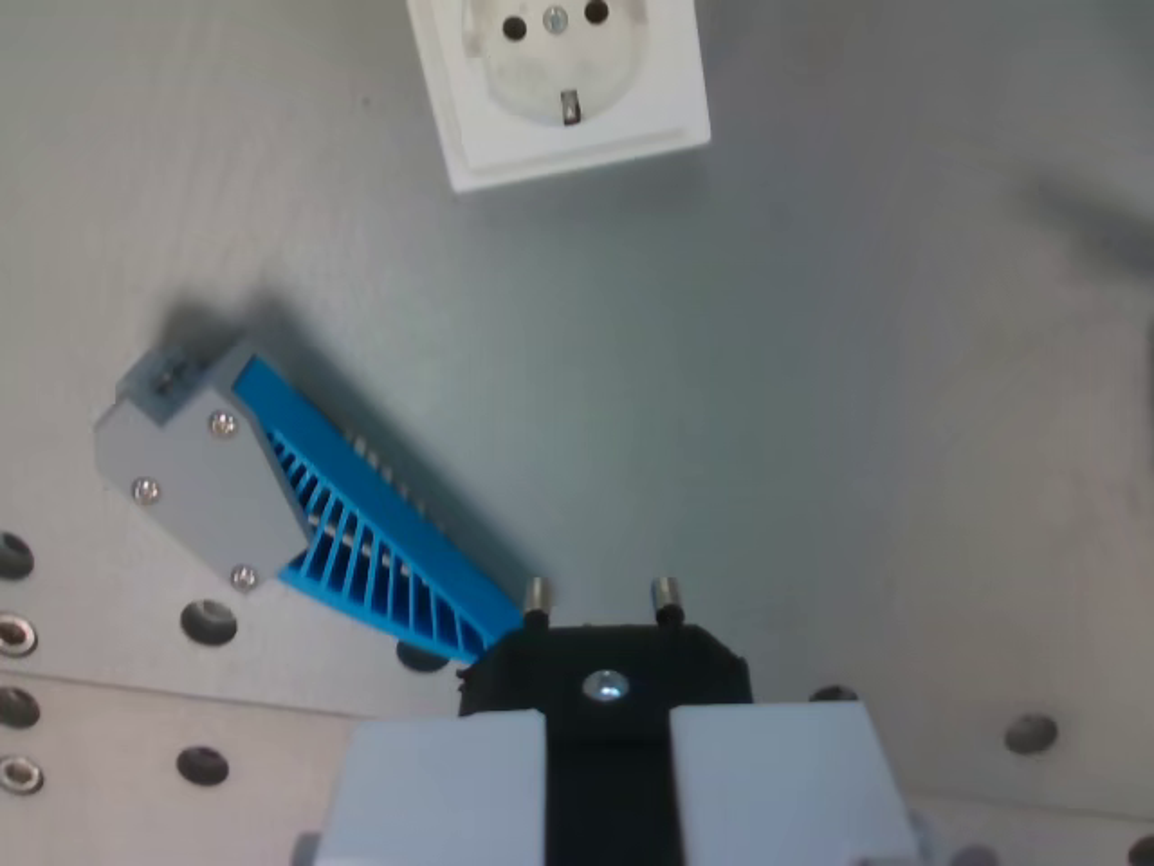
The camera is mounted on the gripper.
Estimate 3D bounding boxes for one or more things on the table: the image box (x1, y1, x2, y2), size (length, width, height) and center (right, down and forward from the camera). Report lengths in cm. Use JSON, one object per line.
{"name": "blue and gray connector", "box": [96, 343, 521, 662], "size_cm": [12.8, 4.2, 4.0], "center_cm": [-7.4, 2.5, 31.8]}

